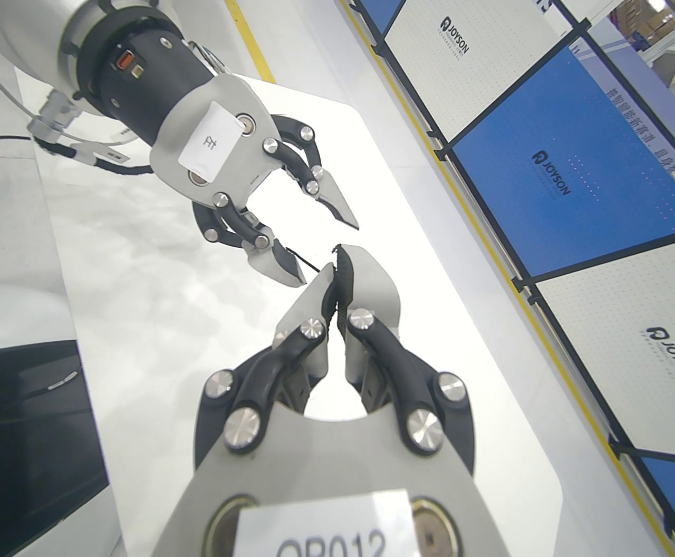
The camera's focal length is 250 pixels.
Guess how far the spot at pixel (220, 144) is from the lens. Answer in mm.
About 134mm.
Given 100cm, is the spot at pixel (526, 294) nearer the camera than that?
No.
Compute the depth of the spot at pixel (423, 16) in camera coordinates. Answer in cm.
About 215.9cm.
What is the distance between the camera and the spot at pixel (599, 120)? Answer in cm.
About 155.8cm.
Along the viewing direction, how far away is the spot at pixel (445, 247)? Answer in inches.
About 71.0in.
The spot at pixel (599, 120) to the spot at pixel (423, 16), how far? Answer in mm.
About 1740mm.
